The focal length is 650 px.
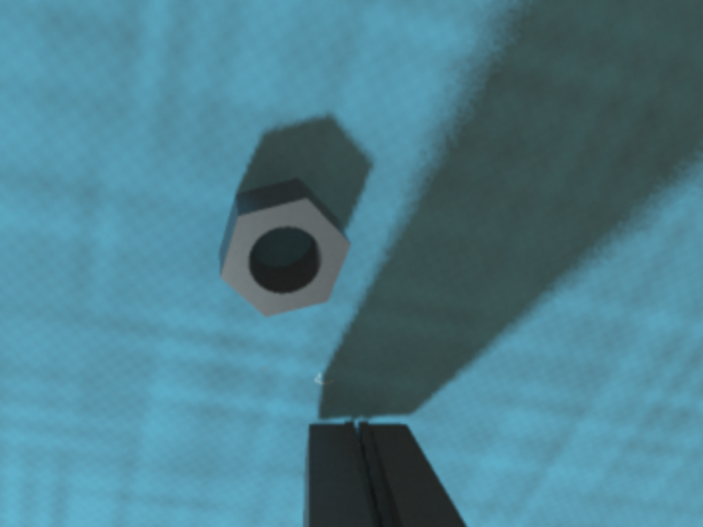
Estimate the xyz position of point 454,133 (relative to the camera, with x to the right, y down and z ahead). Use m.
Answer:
(0.013, -0.017, 0.096)

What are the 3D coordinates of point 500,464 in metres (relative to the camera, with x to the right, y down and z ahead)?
(0.029, 0.040, 0.128)

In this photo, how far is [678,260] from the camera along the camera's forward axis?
0.114m

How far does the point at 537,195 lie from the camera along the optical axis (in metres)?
0.103

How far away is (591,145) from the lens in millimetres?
101

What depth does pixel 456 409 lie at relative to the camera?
0.119 metres

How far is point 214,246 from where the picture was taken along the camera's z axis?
0.096 meters

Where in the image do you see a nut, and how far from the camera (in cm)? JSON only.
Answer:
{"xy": [296, 276], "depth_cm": 9.6}

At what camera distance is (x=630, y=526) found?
14.4cm

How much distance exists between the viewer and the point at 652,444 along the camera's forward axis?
0.133 meters

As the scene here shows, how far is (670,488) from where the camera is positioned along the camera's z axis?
0.461ft
